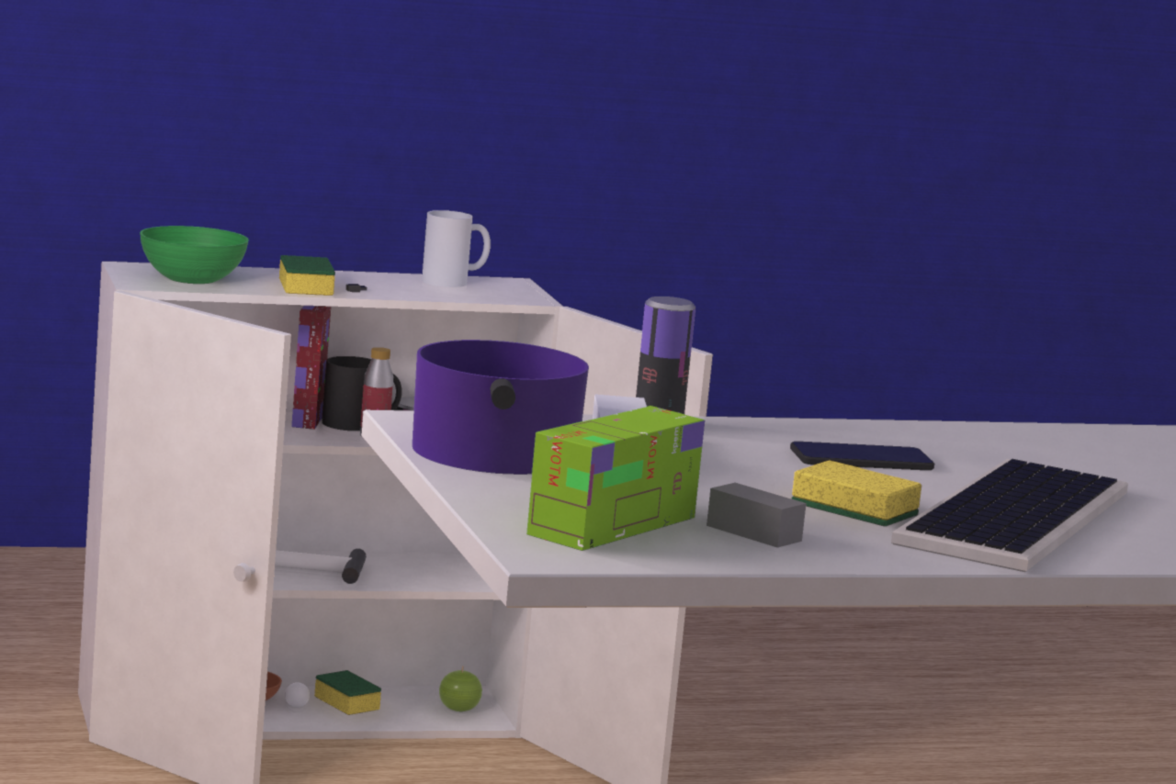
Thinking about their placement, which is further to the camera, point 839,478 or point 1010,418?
point 1010,418

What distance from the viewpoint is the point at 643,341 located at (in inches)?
115.45

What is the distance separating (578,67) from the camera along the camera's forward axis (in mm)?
5327

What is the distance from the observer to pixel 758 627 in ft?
17.076

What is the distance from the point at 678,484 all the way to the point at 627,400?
320 mm

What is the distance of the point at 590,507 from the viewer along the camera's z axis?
2.467 m

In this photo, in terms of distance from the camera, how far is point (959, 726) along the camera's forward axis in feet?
15.633

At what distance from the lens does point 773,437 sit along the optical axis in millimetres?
2956

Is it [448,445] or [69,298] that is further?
[69,298]

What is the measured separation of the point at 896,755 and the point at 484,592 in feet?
2.434

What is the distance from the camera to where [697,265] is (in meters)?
5.487

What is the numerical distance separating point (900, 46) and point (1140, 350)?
847 millimetres

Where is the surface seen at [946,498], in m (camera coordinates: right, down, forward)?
(0.348, 0.103, 2.718)

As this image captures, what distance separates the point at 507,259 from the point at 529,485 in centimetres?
273.1

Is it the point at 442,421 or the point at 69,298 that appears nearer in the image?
the point at 442,421

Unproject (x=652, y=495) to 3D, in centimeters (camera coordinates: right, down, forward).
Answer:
(5.9, 9.4, 254.6)

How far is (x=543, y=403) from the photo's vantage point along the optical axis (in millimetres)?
2699

